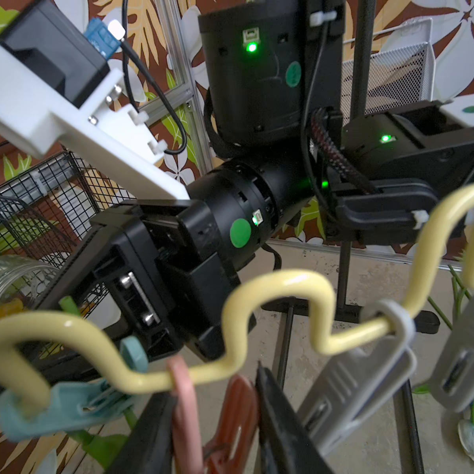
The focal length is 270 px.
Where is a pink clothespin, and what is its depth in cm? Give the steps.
Pixel: (229, 440)
Opposite edges: (218, 422), (254, 434)
Apparent span = sqrt((254 - 218)^2 + (434 - 422)^2) = 38 px
Real span: about 1.2 cm
Depth = focal length * real span / apparent span = 270 * 1.2 / 38 = 8.5 cm
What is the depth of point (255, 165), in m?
0.150
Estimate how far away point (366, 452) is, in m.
0.371
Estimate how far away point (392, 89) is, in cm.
46.8
